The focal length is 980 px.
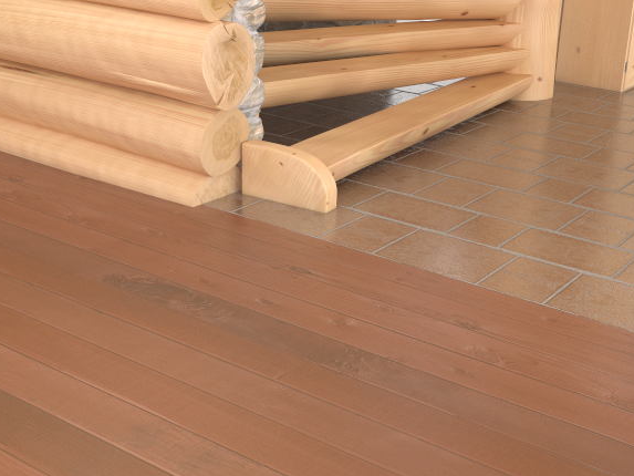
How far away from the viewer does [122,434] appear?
2.94 metres

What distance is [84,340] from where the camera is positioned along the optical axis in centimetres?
349

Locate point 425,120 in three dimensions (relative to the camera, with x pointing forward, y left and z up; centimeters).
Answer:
(579, -64, 70)

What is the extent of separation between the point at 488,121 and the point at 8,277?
3692 mm

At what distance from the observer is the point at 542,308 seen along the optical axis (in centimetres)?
384

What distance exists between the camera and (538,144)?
6113 millimetres

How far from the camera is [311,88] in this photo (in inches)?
219

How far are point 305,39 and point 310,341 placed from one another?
304cm

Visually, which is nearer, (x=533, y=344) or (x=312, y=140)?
(x=533, y=344)

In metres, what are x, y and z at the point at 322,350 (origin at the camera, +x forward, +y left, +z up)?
(3.46, -0.02, -0.40)

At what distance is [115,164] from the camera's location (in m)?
5.11

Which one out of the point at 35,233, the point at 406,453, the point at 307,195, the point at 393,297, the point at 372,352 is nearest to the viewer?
the point at 406,453

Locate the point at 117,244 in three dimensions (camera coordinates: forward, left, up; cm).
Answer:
(435, 87, -3)

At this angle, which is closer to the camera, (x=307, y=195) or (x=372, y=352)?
(x=372, y=352)

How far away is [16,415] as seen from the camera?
302 cm

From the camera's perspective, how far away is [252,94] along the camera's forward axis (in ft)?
16.4

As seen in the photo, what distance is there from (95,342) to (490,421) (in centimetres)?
140

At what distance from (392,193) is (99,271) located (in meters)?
1.71

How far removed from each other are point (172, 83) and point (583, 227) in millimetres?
2102

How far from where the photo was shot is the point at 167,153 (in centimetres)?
488

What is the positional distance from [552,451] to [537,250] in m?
1.65

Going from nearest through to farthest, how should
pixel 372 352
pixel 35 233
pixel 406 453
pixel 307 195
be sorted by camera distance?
pixel 406 453
pixel 372 352
pixel 35 233
pixel 307 195

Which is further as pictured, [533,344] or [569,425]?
[533,344]
